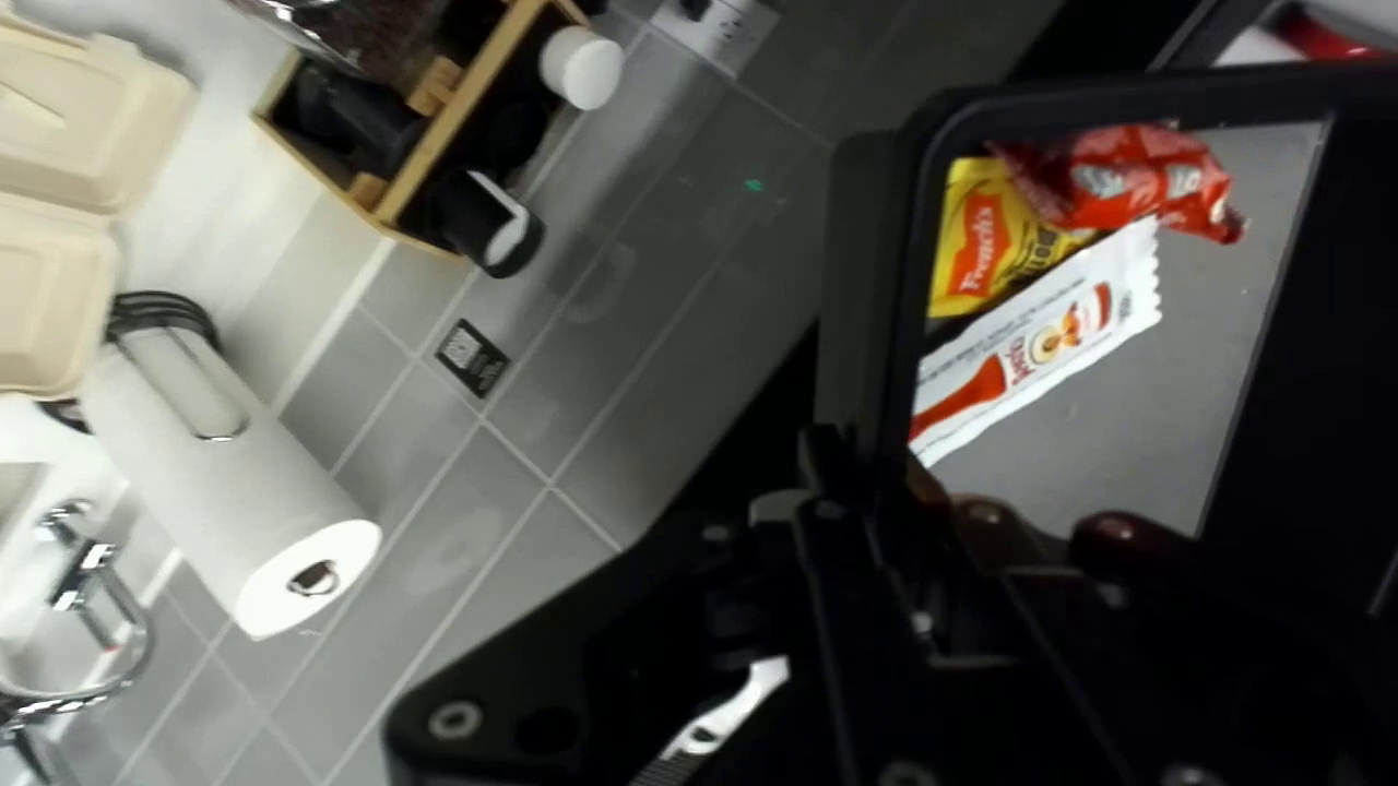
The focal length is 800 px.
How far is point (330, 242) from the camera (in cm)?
83.0
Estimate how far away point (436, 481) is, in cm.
79.5
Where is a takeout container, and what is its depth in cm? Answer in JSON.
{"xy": [55, 285], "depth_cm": 65.8}
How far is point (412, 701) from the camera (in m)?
0.087
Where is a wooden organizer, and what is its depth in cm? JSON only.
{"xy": [382, 207], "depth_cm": 67.7}
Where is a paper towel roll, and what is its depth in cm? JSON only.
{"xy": [235, 481], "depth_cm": 66.7}
